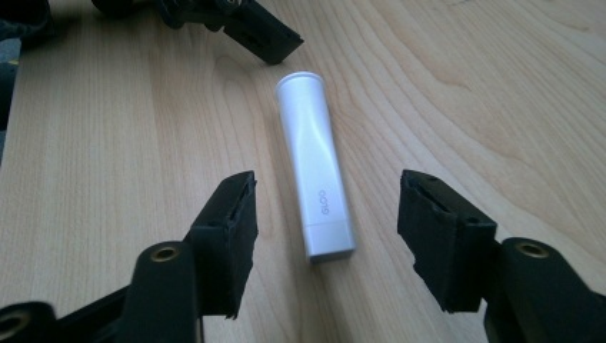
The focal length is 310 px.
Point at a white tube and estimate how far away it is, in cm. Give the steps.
Pixel: (315, 172)
Opposite edges: (293, 169), (338, 161)
Size in pixels = √((338 - 293)² + (169 - 161)²) = 46 px
Real size ≈ 2.0 cm
Depth = focal length × real size / size in pixels = 310 × 2.0 / 46 = 13.5 cm
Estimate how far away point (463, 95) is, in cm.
17.5
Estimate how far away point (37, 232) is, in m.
0.144
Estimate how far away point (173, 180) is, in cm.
15.5
